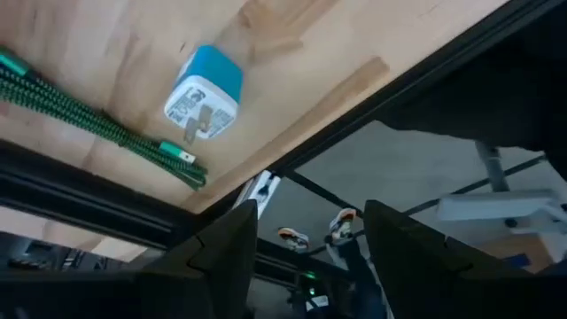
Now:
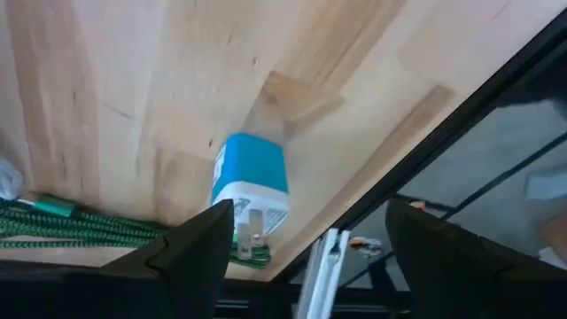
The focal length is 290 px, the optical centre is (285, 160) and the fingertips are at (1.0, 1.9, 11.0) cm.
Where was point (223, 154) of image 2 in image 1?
[192, 58]
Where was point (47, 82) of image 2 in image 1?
out of view
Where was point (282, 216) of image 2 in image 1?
[228, 121]
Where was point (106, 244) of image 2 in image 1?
[53, 115]
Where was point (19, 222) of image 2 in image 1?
out of view
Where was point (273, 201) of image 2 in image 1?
[224, 102]
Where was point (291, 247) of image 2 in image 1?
[225, 180]
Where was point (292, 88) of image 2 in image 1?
[265, 18]
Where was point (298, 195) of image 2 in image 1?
[245, 124]
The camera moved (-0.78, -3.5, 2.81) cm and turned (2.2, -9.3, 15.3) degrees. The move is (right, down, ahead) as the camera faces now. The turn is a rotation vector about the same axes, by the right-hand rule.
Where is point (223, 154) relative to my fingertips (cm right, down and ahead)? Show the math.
Same point in image 1: (192, 58)
Lens distortion: small
With the camera's turn undone = (192, 58) rotated by (-2.2, 9.3, -15.3) degrees = (221, 95)
Disparity in y = 95 - 154 = -59 px
Pixels from centre = 95 - 160 = -65 px
Depth = (focal length * move down - pixels from centre * move ahead) / disparity = (290 * (-3.5) - (-65) * 2.81) / (-59) = (-1015 - (-182.65)) / (-59) = -832.35 / (-59) = 14.1 cm
Right of the camera = (x - centre x) * depth / focal length = (223 - 285) * 14.1 / 290 = -3.0 cm
Down from the camera = (y - centre y) * depth / focal length = (154 - 160) * 14.1 / 290 = -0.3 cm
Offset = (right, down, depth) - fingertips = (-3.0, -0.3, 14.1) - (1.0, 1.9, 11.0) = (-4.0, -2.2, 3.1) cm
If I closed now, would that point be between the fingertips? no
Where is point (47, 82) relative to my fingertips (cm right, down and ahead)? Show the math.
Same point in image 1: out of view, so can't triangulate
Estimated depth ~ 11.2 cm
Right of the camera ~ -9.4 cm
Down from the camera ~ -3.1 cm
Offset = (right, down, depth) - fingertips = (-9.4, -3.1, 11.2) - (1.0, 1.9, 11.0) = (-10.4, -5.0, 0.2) cm
If I closed now, would that point be between the fingertips? no
